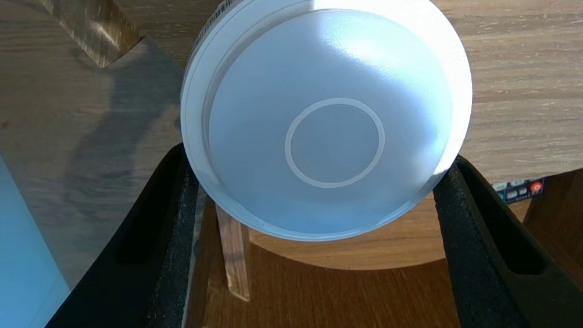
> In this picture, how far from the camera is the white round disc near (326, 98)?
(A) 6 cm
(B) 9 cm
(B) 9 cm
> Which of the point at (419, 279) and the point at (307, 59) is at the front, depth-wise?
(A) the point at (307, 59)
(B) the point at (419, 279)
(A) the point at (307, 59)
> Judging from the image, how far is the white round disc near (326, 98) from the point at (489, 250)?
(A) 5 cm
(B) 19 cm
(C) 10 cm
(A) 5 cm
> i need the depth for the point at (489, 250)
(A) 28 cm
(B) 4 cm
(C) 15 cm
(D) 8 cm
(D) 8 cm
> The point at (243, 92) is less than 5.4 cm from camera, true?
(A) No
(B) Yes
(A) No
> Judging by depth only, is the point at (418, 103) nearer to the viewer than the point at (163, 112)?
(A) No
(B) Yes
(B) Yes
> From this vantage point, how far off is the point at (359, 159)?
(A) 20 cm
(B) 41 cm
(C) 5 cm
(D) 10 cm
(D) 10 cm
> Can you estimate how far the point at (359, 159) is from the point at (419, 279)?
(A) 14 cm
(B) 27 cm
(B) 27 cm
